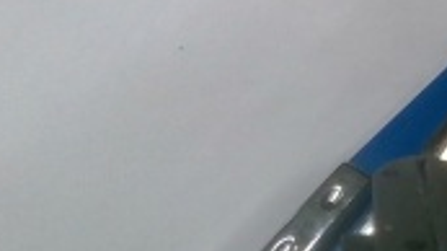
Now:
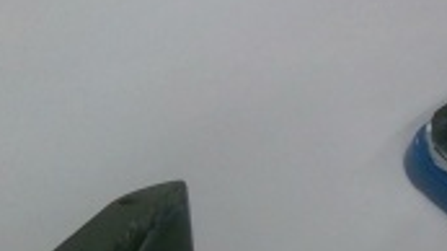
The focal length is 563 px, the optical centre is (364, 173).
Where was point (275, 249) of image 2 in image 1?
out of view
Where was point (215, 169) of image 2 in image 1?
out of view
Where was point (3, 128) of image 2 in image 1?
out of view
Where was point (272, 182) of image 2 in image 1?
out of view
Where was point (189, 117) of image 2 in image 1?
out of view
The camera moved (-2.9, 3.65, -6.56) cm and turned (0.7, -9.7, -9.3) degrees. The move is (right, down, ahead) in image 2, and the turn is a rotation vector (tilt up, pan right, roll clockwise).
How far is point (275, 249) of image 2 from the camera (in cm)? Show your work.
Same point in image 1: out of view, so can't triangulate
Depth ≈ 16.9 cm
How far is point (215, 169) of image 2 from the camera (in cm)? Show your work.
Same point in image 1: out of view, so can't triangulate
Depth ≈ 18.6 cm
